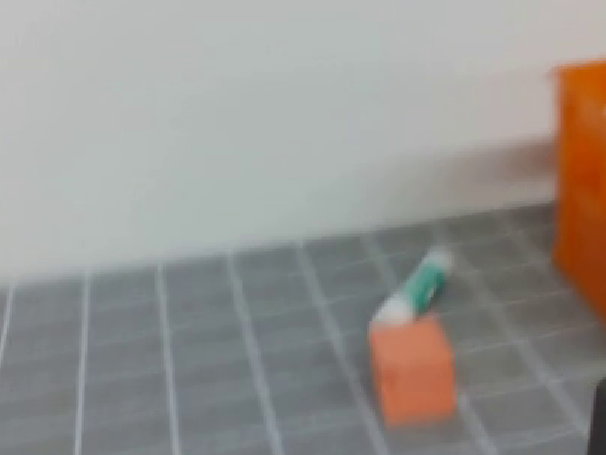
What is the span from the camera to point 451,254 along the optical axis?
619 millimetres

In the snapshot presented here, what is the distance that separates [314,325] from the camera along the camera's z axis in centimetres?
55.9

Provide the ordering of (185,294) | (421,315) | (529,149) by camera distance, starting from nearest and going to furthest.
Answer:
(421,315) < (185,294) < (529,149)

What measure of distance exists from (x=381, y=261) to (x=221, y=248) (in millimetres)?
120

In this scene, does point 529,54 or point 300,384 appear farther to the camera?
point 529,54

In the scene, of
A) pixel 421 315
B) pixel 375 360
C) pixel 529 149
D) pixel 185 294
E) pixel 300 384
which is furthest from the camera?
pixel 529 149

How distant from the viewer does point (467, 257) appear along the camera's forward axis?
0.61 meters

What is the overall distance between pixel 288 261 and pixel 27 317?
179 mm

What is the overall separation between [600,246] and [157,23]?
304 mm

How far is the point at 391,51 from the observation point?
2.000 ft

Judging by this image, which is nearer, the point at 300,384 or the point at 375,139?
the point at 300,384

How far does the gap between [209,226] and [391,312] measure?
0.18 m

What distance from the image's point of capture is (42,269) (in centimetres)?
64.5

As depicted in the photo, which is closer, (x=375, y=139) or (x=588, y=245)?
(x=588, y=245)

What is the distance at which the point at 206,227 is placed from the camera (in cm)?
64.9

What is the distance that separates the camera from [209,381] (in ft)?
1.70

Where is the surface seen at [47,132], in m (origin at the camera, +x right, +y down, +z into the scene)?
(-0.169, -0.063, 0.598)

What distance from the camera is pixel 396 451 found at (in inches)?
17.73

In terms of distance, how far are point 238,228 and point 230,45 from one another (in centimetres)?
13.7

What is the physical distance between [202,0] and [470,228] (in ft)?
0.81

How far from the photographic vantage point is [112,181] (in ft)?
2.04

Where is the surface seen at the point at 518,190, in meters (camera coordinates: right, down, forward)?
(0.162, -0.028, 0.676)

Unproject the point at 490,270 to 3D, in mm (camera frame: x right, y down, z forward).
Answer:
(124, 29, 596)
